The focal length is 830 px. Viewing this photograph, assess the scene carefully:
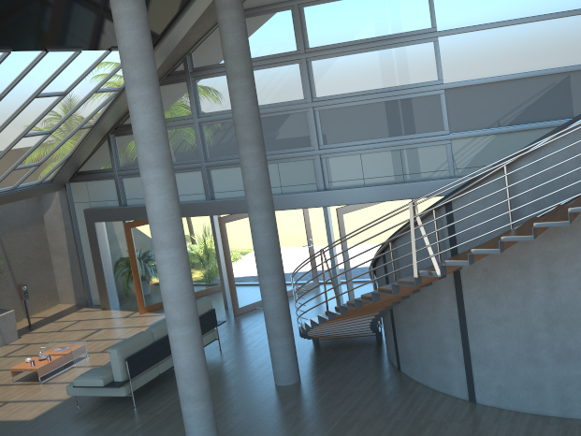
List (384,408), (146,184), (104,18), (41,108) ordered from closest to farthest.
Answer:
1. (146,184)
2. (384,408)
3. (104,18)
4. (41,108)

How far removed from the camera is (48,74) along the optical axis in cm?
1328

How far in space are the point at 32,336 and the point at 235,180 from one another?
17.5ft

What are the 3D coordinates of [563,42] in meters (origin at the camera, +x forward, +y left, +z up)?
(13.52, -4.53, 2.91)

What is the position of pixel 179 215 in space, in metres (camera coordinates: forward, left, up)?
(9.57, 1.27, 0.03)

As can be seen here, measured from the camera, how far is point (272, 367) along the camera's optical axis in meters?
12.0

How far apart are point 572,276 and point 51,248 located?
13901 millimetres

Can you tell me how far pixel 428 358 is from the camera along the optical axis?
35.5ft

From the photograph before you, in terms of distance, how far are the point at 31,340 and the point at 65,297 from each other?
2989 millimetres

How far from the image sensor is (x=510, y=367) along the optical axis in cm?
967

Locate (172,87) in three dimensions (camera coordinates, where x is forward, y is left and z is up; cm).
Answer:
(1667, 234, 260)

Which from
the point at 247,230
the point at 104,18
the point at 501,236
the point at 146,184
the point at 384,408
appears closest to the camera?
the point at 501,236

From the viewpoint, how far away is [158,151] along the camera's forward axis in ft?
30.7

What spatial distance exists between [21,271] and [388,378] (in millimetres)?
10577

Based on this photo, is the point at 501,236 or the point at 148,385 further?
the point at 148,385

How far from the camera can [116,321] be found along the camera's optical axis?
17.4 m

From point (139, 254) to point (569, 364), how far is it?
1059 cm

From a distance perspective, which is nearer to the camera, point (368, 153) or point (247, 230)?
point (368, 153)

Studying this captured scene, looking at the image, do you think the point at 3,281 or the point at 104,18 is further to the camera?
the point at 3,281

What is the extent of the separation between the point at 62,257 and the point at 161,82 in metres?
5.42

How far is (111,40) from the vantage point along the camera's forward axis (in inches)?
533

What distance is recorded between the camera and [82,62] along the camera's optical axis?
13633 millimetres

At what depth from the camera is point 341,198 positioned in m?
15.1
